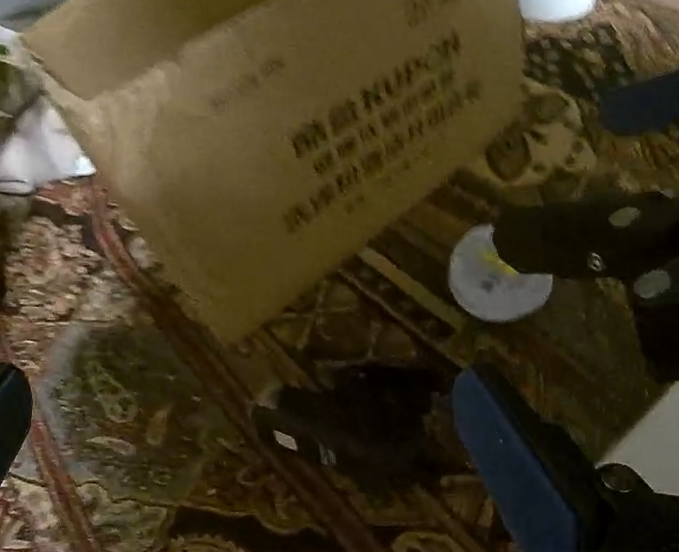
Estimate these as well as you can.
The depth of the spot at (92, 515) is 9 in.
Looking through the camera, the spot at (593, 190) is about 11 in away.
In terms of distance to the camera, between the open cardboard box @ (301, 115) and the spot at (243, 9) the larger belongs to the spot at (243, 9).
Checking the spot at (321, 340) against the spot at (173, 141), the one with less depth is the spot at (173, 141).
